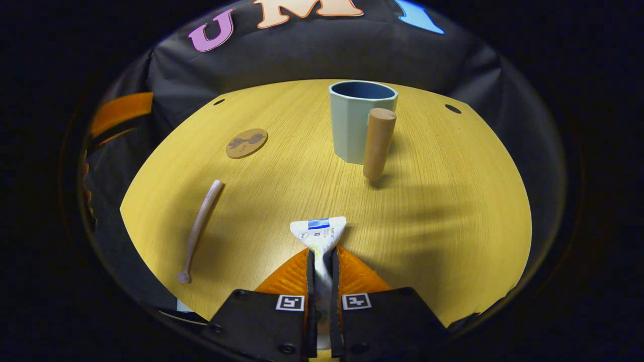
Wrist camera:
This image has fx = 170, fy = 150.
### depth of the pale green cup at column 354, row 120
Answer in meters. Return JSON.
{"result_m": 0.156}

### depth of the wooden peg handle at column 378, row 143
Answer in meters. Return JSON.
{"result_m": 0.129}

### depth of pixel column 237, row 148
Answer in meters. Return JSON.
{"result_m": 0.254}

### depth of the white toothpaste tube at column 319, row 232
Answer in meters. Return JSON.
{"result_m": 0.136}

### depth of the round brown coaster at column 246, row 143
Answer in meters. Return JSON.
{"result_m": 0.257}

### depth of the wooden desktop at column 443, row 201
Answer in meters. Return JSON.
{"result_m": 0.159}

